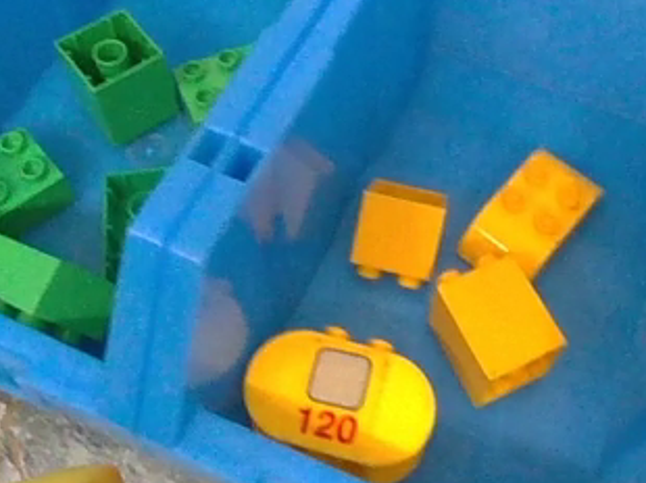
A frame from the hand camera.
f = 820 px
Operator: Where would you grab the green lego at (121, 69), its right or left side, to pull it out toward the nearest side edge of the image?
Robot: Left
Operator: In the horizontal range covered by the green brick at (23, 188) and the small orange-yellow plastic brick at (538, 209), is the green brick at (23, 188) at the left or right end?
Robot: Left
